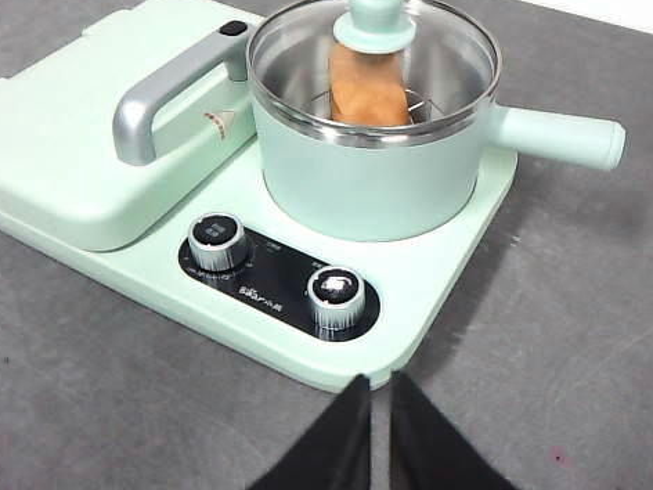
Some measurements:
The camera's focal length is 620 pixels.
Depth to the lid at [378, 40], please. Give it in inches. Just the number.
14.4

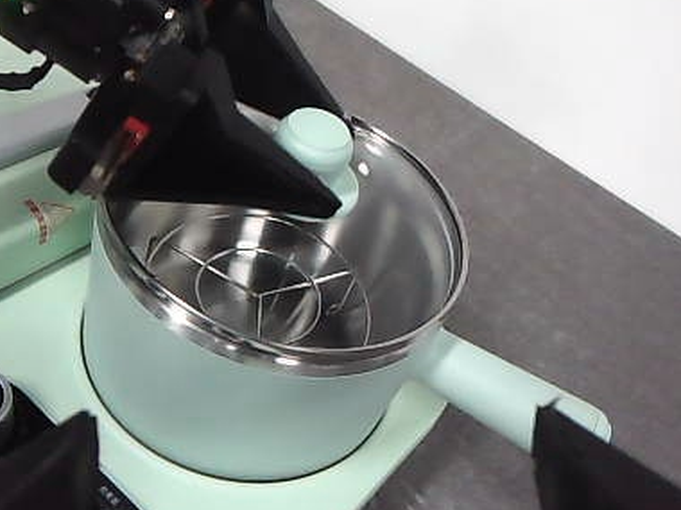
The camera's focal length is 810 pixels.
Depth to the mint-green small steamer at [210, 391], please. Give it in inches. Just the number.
11.9

